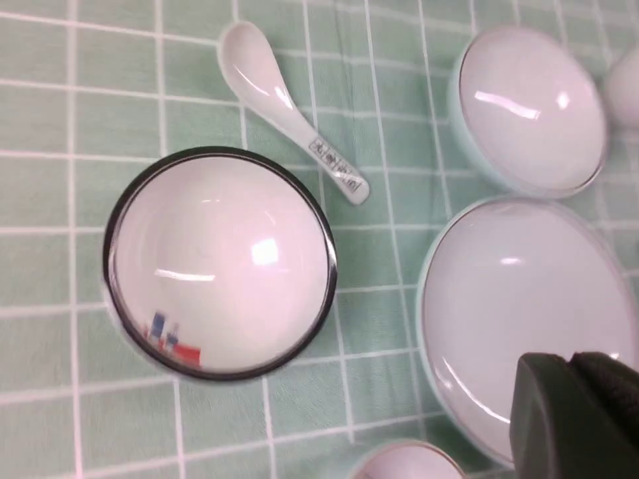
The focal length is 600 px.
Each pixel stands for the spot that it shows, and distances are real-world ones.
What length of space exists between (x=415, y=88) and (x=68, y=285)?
0.262 m

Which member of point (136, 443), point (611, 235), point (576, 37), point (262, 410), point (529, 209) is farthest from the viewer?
point (576, 37)

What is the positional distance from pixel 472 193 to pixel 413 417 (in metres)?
0.162

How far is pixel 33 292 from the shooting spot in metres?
0.298

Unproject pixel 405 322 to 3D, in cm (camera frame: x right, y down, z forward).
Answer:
(5.4, 5.2, 37.4)

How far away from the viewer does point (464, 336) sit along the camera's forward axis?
1.230 feet

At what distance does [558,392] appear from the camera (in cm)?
9.8

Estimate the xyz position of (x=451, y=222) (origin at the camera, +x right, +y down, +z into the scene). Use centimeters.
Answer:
(8.5, -1.1, 38.4)

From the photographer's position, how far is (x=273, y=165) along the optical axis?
30.7cm

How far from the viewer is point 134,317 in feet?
0.869

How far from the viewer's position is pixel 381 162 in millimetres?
397

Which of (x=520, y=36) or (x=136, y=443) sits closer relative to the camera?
(x=136, y=443)

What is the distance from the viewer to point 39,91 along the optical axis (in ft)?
1.061

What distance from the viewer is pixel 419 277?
0.364 m

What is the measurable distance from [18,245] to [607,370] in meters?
0.280

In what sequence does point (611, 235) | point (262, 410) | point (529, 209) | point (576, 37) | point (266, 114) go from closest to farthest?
1. point (262, 410)
2. point (266, 114)
3. point (529, 209)
4. point (611, 235)
5. point (576, 37)

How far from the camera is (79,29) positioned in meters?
0.340

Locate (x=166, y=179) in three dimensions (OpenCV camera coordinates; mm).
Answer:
(-73, -29, 288)

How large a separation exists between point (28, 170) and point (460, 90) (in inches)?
10.51

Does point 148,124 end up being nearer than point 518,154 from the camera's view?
Yes

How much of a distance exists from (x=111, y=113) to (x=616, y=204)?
38.2cm

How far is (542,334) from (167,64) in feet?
0.977
